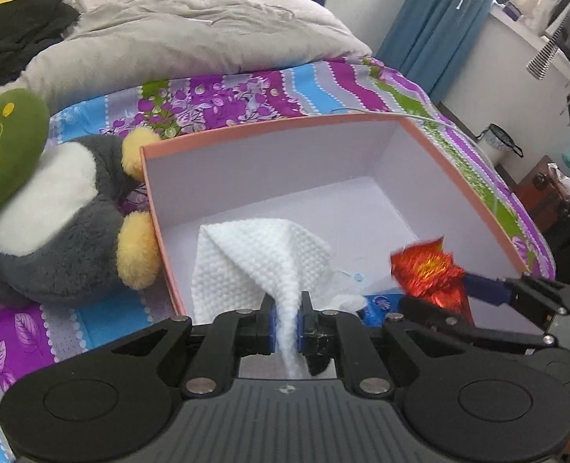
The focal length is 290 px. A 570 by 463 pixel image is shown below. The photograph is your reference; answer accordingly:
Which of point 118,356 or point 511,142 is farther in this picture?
point 511,142

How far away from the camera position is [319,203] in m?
0.365

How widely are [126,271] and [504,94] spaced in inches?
88.04

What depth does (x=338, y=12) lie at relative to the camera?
1.423 metres

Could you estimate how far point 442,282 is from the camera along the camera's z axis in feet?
0.626

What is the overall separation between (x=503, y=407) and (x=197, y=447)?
6.3cm

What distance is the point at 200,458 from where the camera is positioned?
0.038 m

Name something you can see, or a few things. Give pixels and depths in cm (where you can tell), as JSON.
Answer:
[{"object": "orange-rimmed box", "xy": [273, 125], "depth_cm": 26.0}, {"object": "grey duvet", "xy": [191, 34], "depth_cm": 38.8}, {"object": "white textured cloth", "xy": [257, 258], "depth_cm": 14.5}, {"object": "packet", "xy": [427, 270], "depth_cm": 19.7}, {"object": "grey-and-white penguin plush", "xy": [53, 226], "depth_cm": 17.3}, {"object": "green plush", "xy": [1, 152]}]

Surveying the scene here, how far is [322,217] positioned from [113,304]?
9.96 inches

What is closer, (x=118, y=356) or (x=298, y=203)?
(x=118, y=356)

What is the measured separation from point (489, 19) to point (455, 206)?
2028mm

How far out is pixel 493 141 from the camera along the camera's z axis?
1.465 m

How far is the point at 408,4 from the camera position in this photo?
1.500 meters

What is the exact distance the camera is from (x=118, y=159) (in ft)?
0.762

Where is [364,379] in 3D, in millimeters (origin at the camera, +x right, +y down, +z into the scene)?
(19, 35, 62)

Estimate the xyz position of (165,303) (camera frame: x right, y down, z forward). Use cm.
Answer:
(-11.3, 6.8, 25.8)

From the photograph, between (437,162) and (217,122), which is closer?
(437,162)

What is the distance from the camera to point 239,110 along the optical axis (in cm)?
41.6
